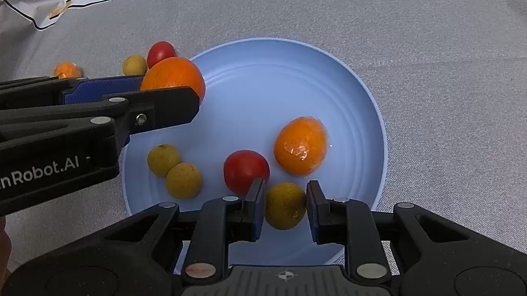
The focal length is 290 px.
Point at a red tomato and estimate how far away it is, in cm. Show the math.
Position in the image: (243, 166)
Endpoints: (225, 183), (264, 157)
Span in pixels = √((264 - 225)² + (183 - 157)²) = 47 px
True span ≈ 3.2 cm
Distance from the camera = focal length · true span / span in pixels = 290 · 3.2 / 47 = 19.7 cm
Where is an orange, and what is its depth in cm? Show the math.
Position in the image: (301, 146)
Endpoints: (281, 167), (323, 125)
Span in pixels = √((323 - 281)² + (167 - 125)²) = 59 px
True span ≈ 4.0 cm
Distance from the camera = focal length · true span / span in pixels = 290 · 4.0 / 59 = 19.7 cm
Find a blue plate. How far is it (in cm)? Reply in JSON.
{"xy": [260, 83], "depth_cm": 24.7}
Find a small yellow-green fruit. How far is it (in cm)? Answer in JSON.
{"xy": [184, 179], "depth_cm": 19.7}
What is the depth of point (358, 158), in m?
0.20
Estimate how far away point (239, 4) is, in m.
0.31
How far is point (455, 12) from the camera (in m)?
0.27
